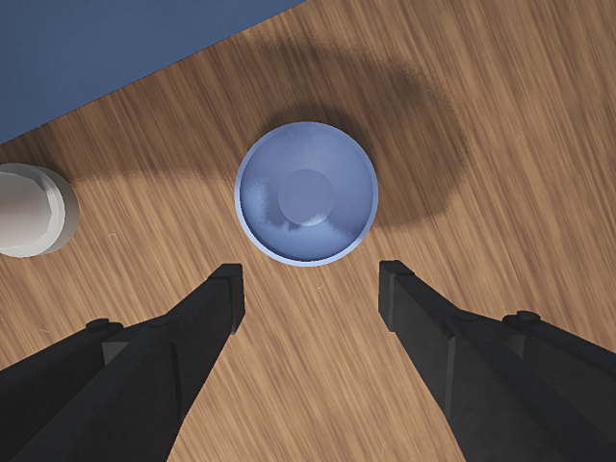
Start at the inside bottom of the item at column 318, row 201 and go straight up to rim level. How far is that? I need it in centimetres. 3.6
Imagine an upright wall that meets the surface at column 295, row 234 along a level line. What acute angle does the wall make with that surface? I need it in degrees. 55
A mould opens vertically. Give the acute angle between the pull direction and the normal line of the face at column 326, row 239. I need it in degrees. 42
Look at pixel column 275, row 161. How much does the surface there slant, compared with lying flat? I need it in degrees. 41
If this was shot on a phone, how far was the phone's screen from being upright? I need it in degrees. 86
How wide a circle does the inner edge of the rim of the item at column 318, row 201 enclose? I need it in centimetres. 11.8
